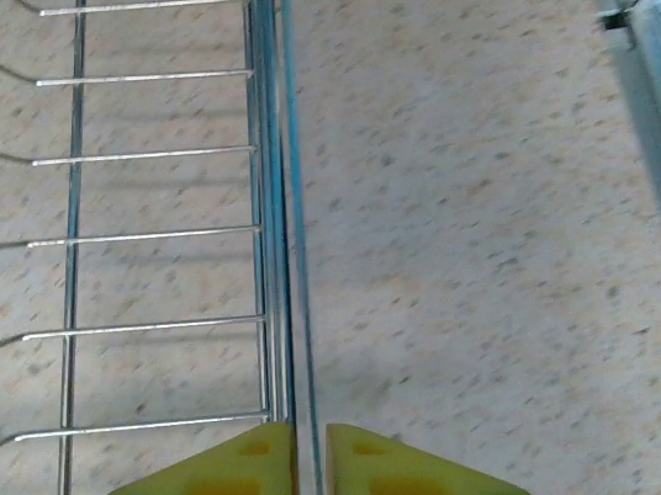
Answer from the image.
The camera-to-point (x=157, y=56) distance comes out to 0.206 m.
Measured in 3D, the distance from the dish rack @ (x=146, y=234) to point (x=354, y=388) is 0.099 m.
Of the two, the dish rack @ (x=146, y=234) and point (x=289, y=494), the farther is the dish rack @ (x=146, y=234).
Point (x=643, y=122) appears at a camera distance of 0.209 m.
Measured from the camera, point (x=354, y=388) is 0.171 m away.
